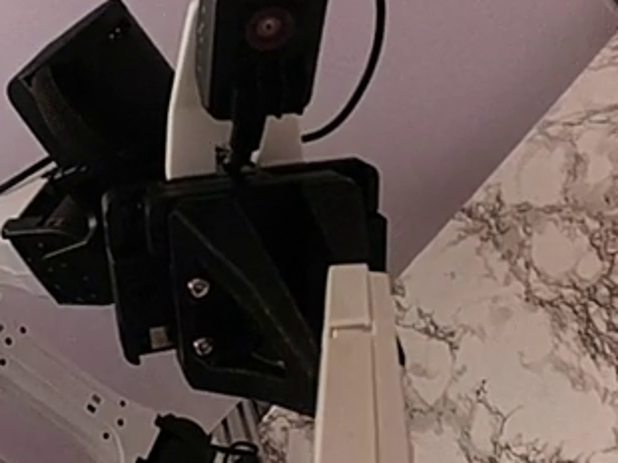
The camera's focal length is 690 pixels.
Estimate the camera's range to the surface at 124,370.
80.8 centimetres
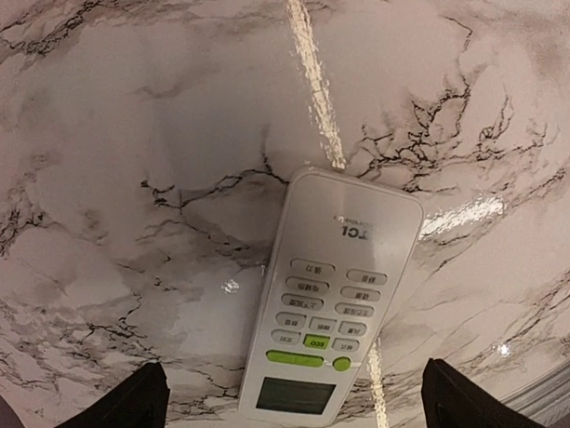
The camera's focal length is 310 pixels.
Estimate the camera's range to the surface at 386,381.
16.2 centimetres
